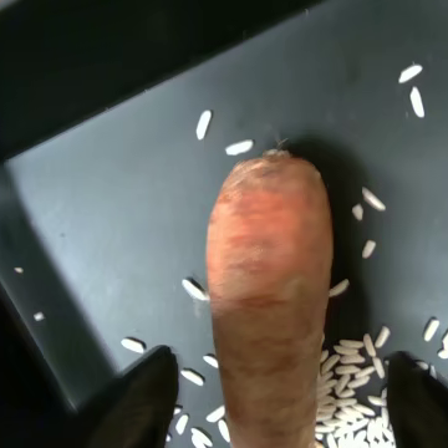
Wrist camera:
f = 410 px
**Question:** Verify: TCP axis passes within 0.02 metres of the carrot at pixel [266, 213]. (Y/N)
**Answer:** N

